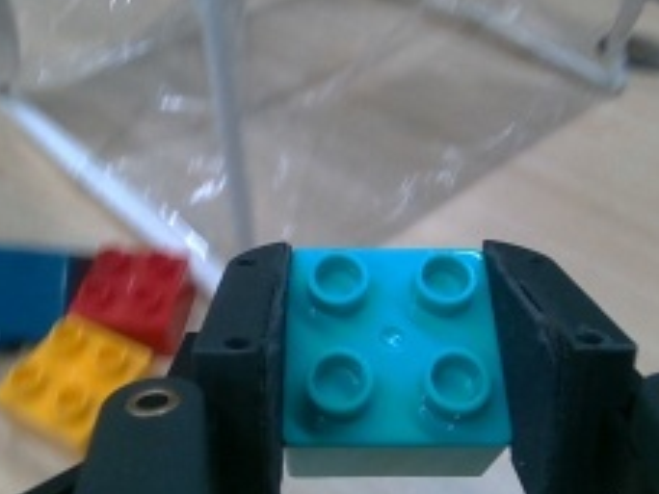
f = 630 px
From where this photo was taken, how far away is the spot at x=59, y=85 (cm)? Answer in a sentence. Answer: Relative to the camera, the spot at x=59, y=85 sits at a depth of 32 cm.
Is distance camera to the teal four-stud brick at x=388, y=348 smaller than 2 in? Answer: No
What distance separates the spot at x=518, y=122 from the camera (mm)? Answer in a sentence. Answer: The range from the camera to the spot at x=518, y=122 is 307 mm.
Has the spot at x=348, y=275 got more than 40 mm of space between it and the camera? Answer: Yes
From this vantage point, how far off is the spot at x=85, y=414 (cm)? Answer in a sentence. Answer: The spot at x=85, y=414 has a depth from the camera of 17 cm.
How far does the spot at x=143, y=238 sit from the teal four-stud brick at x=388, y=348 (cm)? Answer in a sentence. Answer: The straight-line distance between the teal four-stud brick at x=388, y=348 and the spot at x=143, y=238 is 17 cm.
